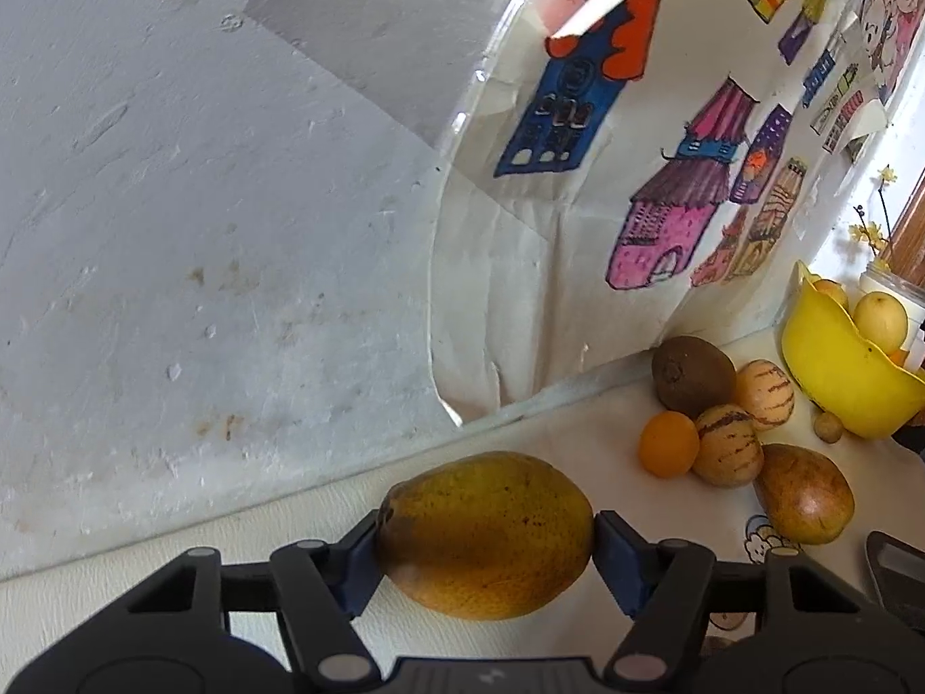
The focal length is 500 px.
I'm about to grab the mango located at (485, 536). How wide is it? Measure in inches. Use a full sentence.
The real width of the mango located at (485, 536) is roughly 2.2 in.
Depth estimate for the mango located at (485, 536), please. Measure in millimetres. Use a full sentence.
In this image, the depth of the mango located at (485, 536) is roughly 124 mm.
